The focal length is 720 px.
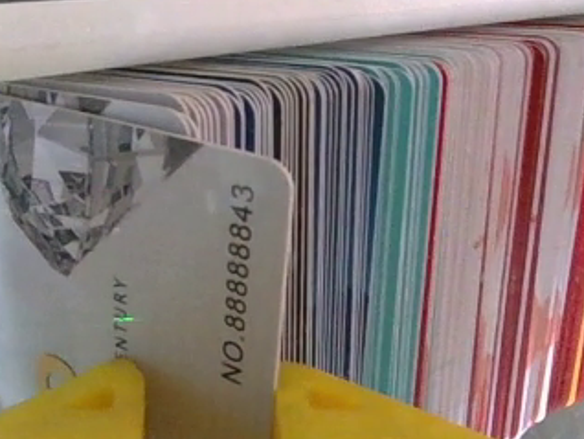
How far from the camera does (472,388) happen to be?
0.141 metres

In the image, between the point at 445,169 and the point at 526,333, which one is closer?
the point at 445,169

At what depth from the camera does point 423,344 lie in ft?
0.408

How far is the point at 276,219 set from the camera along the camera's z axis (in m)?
0.070

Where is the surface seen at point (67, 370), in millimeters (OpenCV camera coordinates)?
(-30, 20, 95)

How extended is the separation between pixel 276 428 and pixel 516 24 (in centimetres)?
10.0

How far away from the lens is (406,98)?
4.02 inches

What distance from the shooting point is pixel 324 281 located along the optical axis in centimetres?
10.2

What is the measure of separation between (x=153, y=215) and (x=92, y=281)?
0.015 meters

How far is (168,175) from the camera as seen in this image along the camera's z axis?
0.075 m

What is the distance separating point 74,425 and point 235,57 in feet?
0.173

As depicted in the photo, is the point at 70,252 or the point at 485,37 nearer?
the point at 70,252

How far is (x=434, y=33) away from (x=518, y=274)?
4.7 centimetres

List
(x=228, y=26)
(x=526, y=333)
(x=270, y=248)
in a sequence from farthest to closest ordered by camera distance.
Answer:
(x=526, y=333) > (x=228, y=26) > (x=270, y=248)

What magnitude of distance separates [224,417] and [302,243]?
25 millimetres

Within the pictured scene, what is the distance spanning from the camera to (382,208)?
0.348 feet

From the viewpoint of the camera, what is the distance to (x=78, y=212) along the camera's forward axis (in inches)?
3.30

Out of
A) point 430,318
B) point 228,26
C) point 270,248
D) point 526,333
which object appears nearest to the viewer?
point 270,248

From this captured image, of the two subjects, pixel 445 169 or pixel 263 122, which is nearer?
pixel 263 122

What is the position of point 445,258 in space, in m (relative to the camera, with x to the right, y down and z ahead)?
(0.025, 0.006, 0.121)

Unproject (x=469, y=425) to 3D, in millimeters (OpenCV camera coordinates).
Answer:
(33, 38, 144)

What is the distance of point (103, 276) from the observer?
8.5cm

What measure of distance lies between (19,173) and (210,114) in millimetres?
27
